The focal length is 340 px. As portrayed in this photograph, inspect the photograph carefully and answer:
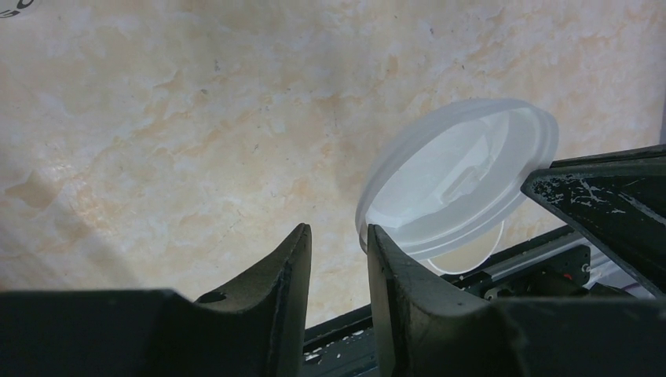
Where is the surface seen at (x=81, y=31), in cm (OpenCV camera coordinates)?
(-20.7, -12.7, 27.0)

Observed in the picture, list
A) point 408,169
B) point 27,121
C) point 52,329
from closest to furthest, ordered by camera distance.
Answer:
point 52,329 < point 408,169 < point 27,121

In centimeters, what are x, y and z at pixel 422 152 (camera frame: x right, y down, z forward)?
(3.5, -1.5, 14.3)

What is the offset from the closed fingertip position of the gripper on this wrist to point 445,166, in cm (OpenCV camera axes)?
(4.9, -2.9, 0.7)

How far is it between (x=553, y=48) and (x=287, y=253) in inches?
17.97

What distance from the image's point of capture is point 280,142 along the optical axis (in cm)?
34.3

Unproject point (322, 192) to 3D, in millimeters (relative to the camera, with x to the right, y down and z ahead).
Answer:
(-18, 5, 372)

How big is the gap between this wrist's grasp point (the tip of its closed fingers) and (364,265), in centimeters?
27.7

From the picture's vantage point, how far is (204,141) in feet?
1.053

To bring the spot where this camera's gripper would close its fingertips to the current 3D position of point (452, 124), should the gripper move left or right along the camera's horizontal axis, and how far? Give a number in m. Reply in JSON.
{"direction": "right", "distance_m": 0.045}

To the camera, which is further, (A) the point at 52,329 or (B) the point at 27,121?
(B) the point at 27,121

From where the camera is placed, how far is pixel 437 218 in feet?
0.563

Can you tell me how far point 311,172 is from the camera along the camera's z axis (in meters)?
0.361

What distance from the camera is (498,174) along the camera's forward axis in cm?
16.1

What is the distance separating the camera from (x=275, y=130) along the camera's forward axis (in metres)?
0.338

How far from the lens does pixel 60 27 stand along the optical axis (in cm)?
26.5

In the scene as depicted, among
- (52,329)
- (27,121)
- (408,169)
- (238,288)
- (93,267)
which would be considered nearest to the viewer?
(52,329)

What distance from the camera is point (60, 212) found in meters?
0.300

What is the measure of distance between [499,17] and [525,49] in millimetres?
54

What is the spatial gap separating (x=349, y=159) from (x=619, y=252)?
262 millimetres

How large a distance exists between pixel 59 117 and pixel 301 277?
0.292 meters

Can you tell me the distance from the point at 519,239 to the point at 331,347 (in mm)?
304

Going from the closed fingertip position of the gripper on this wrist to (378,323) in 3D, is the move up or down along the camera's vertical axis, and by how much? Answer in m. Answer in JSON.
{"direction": "down", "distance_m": 0.024}

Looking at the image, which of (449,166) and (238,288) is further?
(449,166)

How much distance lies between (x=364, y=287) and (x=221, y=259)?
6.88 inches

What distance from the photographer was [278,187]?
355 millimetres

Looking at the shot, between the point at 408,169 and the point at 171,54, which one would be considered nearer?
the point at 408,169
